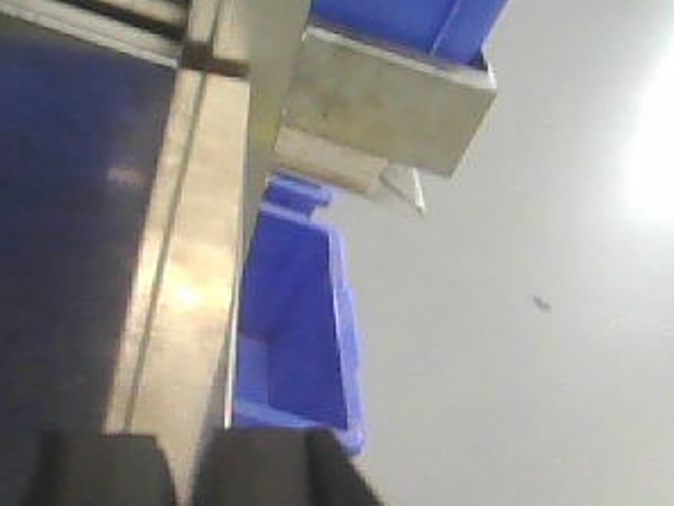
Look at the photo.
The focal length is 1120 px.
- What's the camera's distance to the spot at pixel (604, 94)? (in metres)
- approximately 2.67m
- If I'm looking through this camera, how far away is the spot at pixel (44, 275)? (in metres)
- approximately 0.44m
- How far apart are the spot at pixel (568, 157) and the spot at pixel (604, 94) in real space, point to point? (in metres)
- approximately 0.39m
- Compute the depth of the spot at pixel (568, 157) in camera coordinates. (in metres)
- approximately 2.35m
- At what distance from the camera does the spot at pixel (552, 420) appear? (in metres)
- approximately 1.65m
